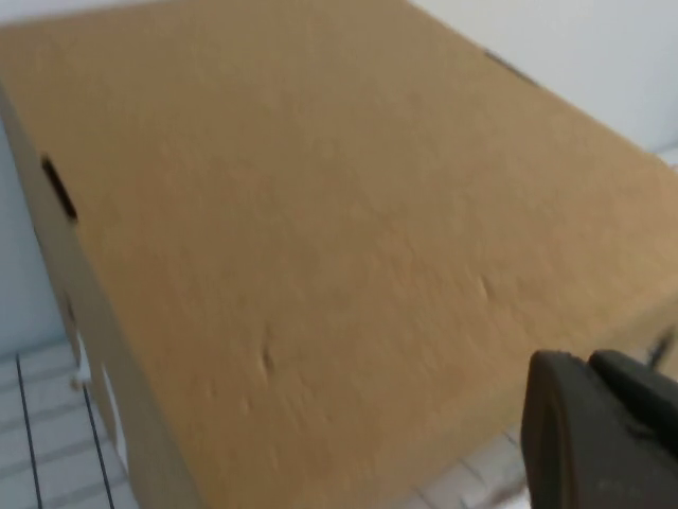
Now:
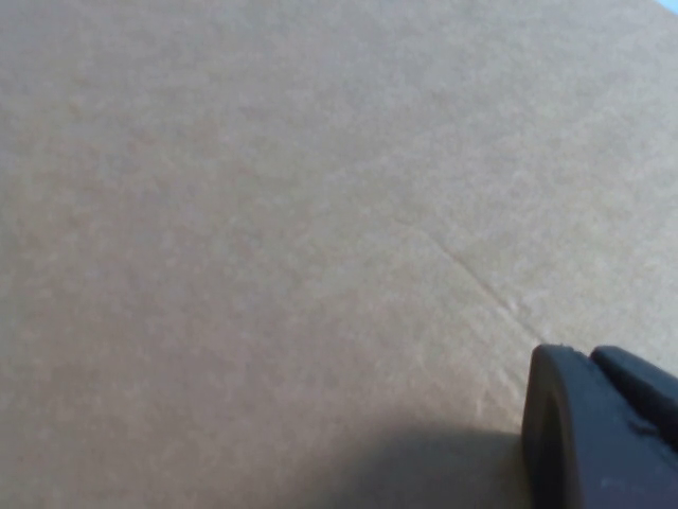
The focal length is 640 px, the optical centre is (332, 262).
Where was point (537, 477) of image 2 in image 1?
on the gripper
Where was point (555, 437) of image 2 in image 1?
on the gripper
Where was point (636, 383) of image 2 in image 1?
on the gripper
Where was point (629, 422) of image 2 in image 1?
on the gripper
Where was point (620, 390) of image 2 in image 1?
on the gripper
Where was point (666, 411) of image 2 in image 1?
on the gripper
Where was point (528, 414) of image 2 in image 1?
on the gripper
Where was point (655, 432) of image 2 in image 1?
on the gripper
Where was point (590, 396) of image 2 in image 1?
on the gripper
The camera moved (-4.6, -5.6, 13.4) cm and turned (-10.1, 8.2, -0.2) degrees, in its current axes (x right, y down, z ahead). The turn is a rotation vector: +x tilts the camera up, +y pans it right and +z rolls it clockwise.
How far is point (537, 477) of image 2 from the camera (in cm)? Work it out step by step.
Match in image 1: it moves with the camera, so can't triangulate
Depth ≈ 11.0 cm
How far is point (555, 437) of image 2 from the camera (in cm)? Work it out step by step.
Match in image 1: it moves with the camera, so can't triangulate
Depth ≈ 9.9 cm
